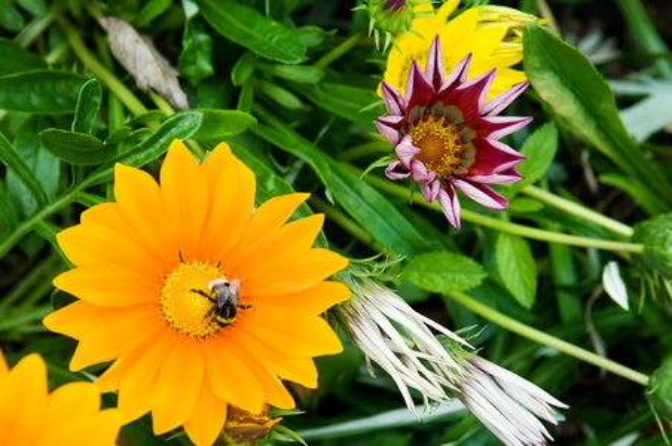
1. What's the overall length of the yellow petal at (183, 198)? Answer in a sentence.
It's 0.032 metres long.
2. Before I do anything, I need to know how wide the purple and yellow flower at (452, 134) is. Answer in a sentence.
It's about 0.047 metres across.
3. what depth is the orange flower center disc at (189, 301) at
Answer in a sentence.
Its depth is about 0.310 metres.
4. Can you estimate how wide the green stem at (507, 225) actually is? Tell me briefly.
0.003 metres wide.
